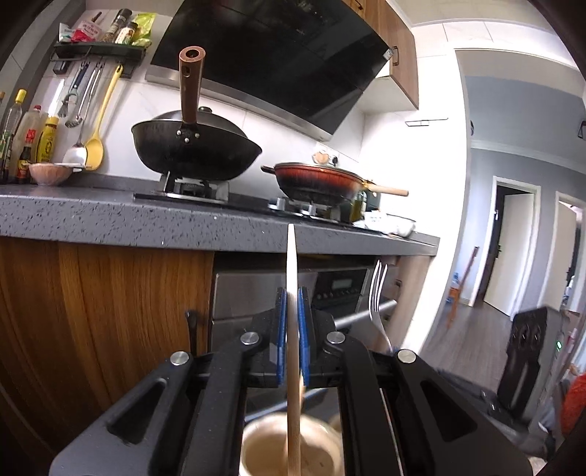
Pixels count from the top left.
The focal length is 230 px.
Taking the wooden chopstick @ (292, 278) as the reference, how far behind it is the grey countertop @ (110, 220) in depth? Reply in plain English.
Looks like 4 centimetres.
Estimate the distance from the camera to pixel (464, 236). Reply in plain English.
Close to 258 centimetres.
Which is further off, the black wok @ (194, 147) or the red pan @ (322, 181)? Reply in plain English.
The red pan, I'd say.
Could you tell me how far apart the grey countertop @ (110, 220) and the red pan @ (322, 181) really are? Reply in plain English.
Approximately 59 centimetres.
How far is pixel (218, 194) away from the black wok @ (194, 147)? Reply in plain English.
Around 15 centimetres.
How far back from the lens is pixel (293, 183)? Reply in plain English.
I'd say 71 centimetres.
